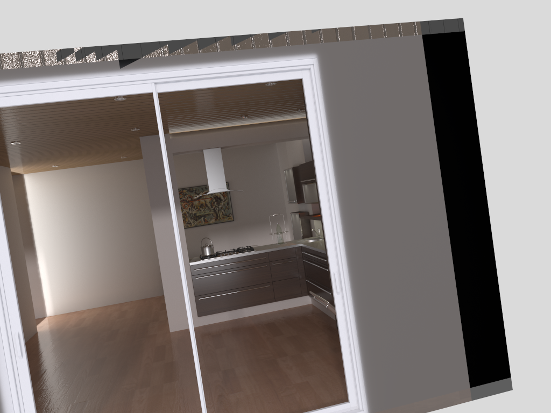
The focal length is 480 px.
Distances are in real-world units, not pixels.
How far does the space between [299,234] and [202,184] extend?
2693mm

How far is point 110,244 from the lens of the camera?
918cm

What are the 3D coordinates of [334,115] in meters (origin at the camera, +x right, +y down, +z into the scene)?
(0.42, -0.65, 3.41)

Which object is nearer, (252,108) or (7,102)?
(7,102)

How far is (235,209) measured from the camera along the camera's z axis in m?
9.68

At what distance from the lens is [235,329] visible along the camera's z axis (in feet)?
20.3

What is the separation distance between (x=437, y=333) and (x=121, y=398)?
292cm

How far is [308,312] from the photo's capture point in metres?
6.51

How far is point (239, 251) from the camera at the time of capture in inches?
268

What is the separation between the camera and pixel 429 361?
11.7 feet

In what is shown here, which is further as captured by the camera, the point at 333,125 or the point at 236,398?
the point at 236,398

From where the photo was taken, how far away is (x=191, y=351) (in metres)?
5.56

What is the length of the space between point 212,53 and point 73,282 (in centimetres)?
717

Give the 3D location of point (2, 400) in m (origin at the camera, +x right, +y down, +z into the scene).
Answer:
(-1.69, 1.21, 2.97)

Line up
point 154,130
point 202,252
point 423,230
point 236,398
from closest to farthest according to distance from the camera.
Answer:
point 423,230 < point 236,398 < point 154,130 < point 202,252

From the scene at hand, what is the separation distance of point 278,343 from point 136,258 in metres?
4.80

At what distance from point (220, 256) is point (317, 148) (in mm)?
3556

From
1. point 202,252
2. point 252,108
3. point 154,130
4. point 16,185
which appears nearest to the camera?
point 252,108

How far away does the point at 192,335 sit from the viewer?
324cm

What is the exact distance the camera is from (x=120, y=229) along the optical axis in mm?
9217

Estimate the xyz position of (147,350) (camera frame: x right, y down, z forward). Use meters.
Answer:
(-1.57, 1.77, 5.84)

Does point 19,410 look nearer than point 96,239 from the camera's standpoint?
Yes

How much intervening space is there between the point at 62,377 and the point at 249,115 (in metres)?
3.76
